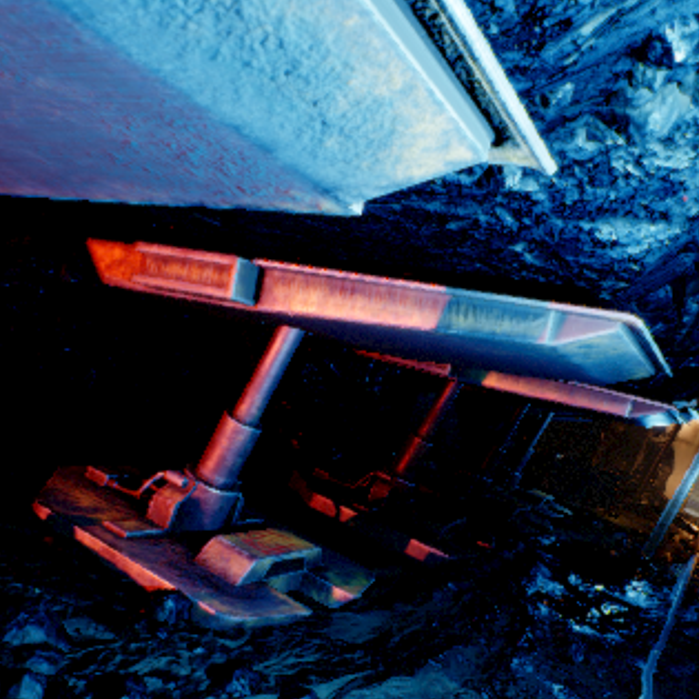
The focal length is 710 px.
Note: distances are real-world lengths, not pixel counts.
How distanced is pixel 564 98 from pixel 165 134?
37.9 inches

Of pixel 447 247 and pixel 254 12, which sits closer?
pixel 254 12

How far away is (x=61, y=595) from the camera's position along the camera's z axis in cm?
344

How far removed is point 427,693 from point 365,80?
357 centimetres

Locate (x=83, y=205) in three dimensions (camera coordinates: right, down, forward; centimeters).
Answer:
(-187, -97, 571)

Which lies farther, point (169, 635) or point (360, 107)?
point (169, 635)

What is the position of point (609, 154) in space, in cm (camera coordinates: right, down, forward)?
(83, -60, 229)

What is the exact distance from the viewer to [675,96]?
6.36 feet

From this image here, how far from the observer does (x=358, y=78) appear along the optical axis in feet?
3.72

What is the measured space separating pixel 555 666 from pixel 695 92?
14.1 feet

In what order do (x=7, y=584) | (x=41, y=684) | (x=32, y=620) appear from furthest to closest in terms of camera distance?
(x=7, y=584), (x=32, y=620), (x=41, y=684)

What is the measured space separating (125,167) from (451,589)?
5.06 metres

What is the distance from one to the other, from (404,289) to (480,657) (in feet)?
8.96

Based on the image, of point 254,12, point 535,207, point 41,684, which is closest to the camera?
point 254,12

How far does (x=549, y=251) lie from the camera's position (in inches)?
112

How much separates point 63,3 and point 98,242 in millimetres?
3656

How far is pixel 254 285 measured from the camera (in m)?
3.83

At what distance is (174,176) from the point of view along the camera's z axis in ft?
5.22

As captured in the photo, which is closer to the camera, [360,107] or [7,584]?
[360,107]

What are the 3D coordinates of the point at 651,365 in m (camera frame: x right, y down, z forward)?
(1.80, 0.10, 4.06)

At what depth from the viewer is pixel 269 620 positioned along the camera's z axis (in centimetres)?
383

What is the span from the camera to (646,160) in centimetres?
230

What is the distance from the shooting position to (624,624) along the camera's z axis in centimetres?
664
